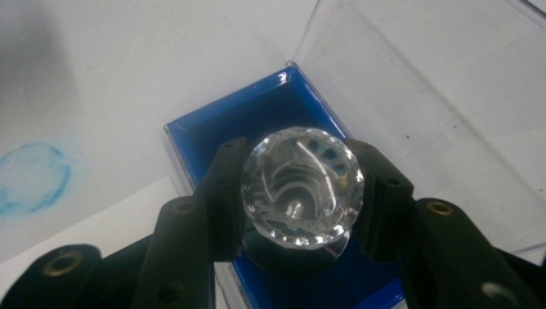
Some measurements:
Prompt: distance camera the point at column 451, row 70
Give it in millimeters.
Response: about 185 mm

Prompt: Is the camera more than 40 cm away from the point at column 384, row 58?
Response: no

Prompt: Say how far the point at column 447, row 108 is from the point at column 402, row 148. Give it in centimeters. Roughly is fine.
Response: about 4 cm

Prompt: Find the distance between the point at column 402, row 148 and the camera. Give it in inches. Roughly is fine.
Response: about 6 in

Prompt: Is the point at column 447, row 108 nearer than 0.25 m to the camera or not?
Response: yes

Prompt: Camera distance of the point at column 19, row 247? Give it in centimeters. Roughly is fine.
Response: about 15 cm

